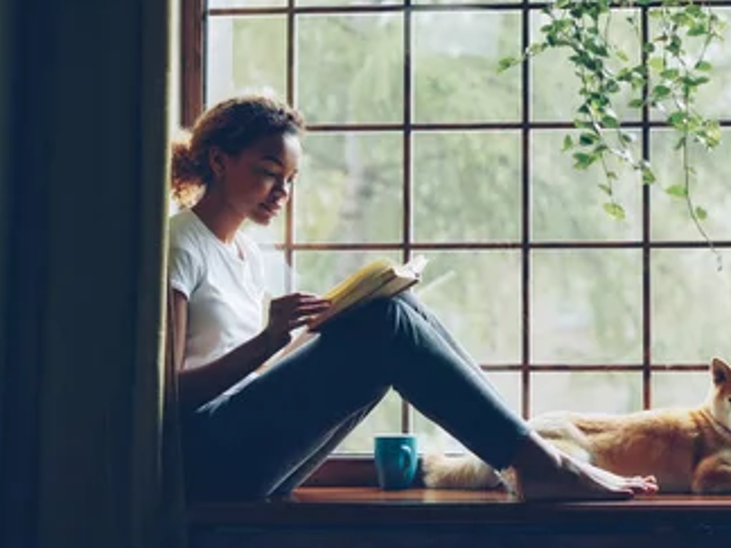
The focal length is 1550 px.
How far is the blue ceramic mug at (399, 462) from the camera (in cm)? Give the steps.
Endpoints: (396, 434), (396, 490)
Actual span ≈ 10.9 cm
Span in the image = 490 - 434 = 56 px
Distance = focal length · actual span / span in the image = 1550 · 10.9 / 56 = 301.7 cm
